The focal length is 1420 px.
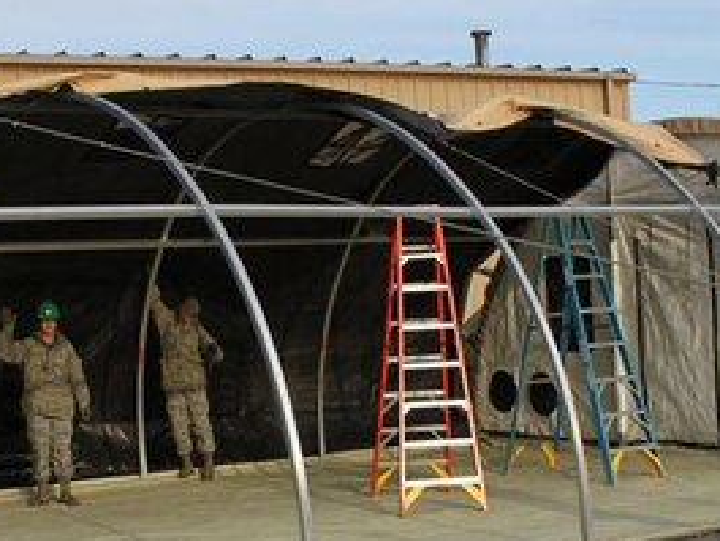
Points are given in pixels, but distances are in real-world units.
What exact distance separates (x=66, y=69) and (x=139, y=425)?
324cm

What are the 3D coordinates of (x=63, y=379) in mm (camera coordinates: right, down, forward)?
(-2357, 862, 11190)

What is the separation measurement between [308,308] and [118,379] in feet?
6.52

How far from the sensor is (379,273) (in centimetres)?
1370

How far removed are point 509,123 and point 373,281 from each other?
3.89 meters

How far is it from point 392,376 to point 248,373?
1.47 m

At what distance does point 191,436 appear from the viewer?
12708 millimetres

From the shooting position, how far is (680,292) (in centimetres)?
1286

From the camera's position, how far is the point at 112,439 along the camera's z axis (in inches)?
496

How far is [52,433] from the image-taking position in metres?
11.3

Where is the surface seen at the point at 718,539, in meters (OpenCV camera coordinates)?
(2.23, 1.67, 8.79)

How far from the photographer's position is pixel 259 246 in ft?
42.6

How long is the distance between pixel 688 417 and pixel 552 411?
1.31 m

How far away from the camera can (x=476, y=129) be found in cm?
987

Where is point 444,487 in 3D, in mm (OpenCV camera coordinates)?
(676, 1744, 11325)

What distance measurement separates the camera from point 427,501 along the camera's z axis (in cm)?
1080

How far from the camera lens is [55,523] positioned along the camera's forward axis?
1039cm

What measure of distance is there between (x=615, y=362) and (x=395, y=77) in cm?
334
